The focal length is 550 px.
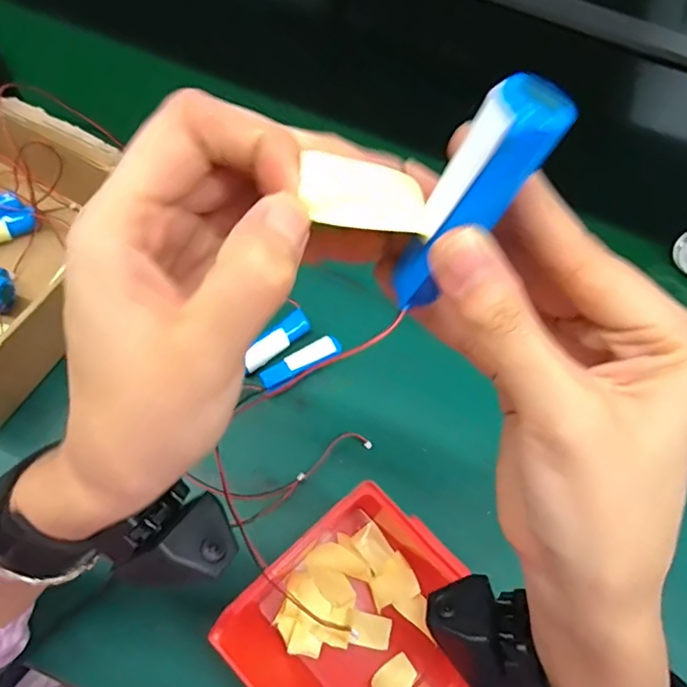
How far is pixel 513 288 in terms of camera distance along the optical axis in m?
0.153

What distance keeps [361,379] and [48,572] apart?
0.269m

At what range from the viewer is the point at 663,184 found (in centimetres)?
161.9

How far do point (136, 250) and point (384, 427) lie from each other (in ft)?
1.007

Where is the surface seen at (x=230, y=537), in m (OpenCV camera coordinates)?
(-0.049, 0.084, 0.230)

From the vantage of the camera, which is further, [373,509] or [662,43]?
[662,43]

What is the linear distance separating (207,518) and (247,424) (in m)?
0.177

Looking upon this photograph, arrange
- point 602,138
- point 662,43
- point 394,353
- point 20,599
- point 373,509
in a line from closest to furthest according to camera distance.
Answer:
point 20,599 → point 373,509 → point 394,353 → point 662,43 → point 602,138

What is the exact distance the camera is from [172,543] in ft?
0.705

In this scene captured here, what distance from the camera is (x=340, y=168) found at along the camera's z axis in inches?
6.15

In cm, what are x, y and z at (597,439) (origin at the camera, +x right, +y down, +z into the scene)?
(6.7, 2.6, 14.4)

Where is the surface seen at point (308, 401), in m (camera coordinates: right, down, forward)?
(-0.028, 0.047, 0.432)

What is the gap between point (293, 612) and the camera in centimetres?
35.0

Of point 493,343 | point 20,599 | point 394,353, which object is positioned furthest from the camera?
point 394,353

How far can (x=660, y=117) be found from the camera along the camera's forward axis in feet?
5.635

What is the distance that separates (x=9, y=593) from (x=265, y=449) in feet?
0.589

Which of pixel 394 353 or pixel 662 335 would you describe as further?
pixel 394 353

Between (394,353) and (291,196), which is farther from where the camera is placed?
(394,353)

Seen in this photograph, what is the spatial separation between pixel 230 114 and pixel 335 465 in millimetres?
302

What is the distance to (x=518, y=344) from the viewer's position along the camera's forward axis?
150mm

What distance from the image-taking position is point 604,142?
171.4 centimetres

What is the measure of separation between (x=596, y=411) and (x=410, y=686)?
0.284 metres

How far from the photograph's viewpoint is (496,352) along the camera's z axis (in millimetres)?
152
